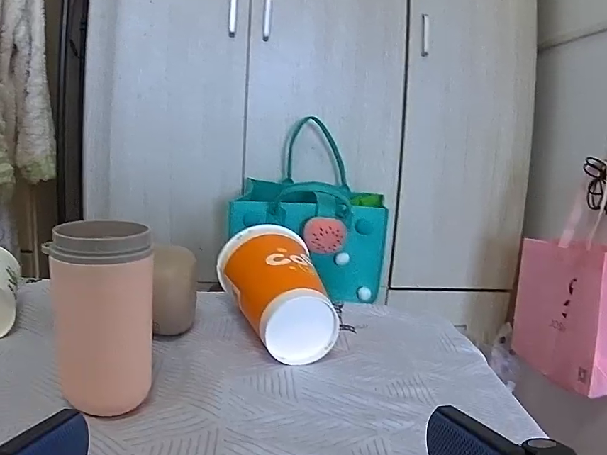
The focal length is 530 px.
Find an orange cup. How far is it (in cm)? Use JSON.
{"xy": [267, 271], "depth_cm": 42.9}
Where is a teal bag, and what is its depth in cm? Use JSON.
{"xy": [342, 226], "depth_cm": 94.5}
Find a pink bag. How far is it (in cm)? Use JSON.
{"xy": [570, 309], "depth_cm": 86.7}
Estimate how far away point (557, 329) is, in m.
0.909
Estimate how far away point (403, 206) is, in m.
1.166
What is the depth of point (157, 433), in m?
0.303
